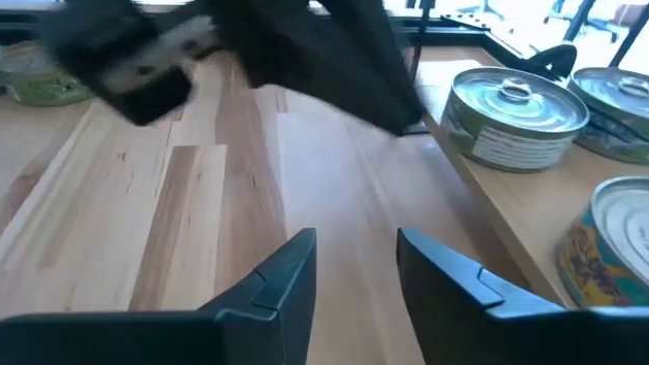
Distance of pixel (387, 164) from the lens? I'd estimate 28.4 cm.
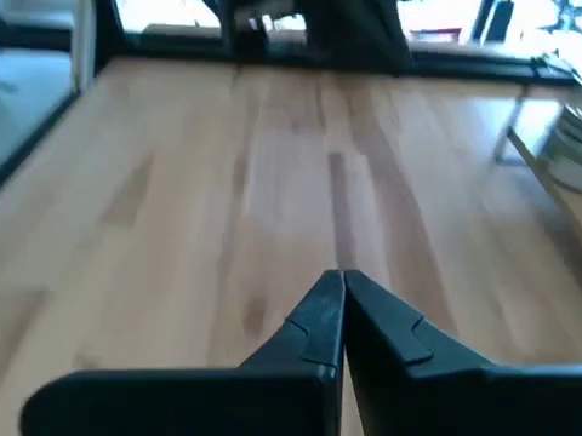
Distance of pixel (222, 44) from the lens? I'd estimate 61.4 cm.
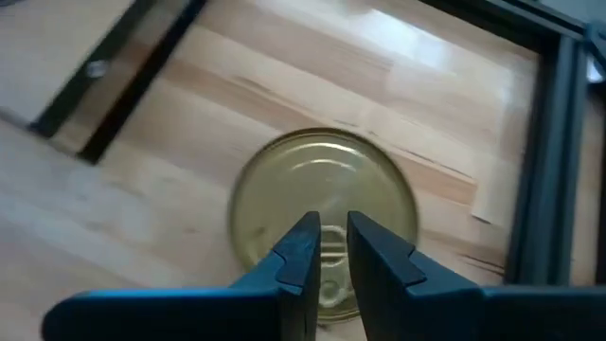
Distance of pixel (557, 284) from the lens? I'd estimate 16.1 cm.
